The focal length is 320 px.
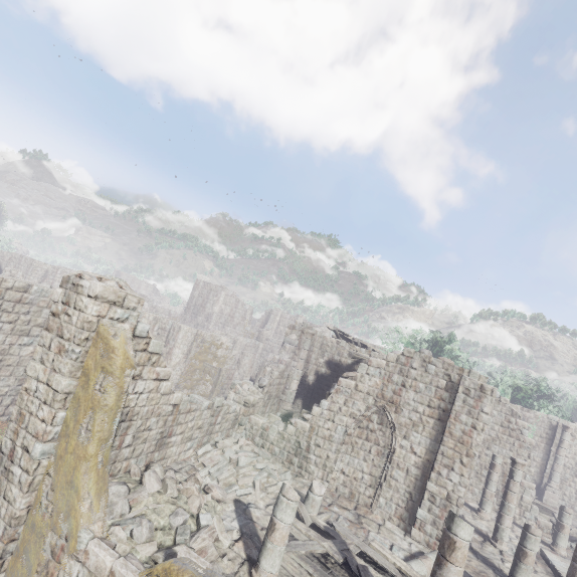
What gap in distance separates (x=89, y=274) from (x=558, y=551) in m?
24.0

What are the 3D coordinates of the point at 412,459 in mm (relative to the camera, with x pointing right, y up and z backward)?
(5123, -7131, -12849)

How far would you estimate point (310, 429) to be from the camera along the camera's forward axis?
47.8 feet

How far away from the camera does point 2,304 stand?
13852 millimetres

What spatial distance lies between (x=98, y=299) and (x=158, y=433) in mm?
5655

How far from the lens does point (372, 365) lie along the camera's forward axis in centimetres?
1442

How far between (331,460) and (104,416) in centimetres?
1029

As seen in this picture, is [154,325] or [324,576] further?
[154,325]

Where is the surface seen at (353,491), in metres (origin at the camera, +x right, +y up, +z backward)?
(2.79, -8.77, -13.39)

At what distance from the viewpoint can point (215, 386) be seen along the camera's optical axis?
17158 mm

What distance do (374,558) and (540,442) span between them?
26.0 meters

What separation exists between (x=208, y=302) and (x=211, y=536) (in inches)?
1722

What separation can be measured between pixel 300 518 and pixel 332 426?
4185 mm

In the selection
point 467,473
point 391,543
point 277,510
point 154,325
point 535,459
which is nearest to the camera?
point 277,510

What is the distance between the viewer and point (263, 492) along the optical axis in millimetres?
11559

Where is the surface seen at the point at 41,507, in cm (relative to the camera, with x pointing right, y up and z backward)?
(-536, -479, -691)

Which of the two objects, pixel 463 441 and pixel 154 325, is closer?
pixel 463 441

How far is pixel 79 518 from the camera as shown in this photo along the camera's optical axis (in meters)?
6.48

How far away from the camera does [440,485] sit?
11.9 metres

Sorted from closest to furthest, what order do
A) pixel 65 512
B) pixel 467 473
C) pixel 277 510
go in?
pixel 65 512
pixel 277 510
pixel 467 473

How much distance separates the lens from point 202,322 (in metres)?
49.4

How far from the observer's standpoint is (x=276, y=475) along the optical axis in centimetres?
1282
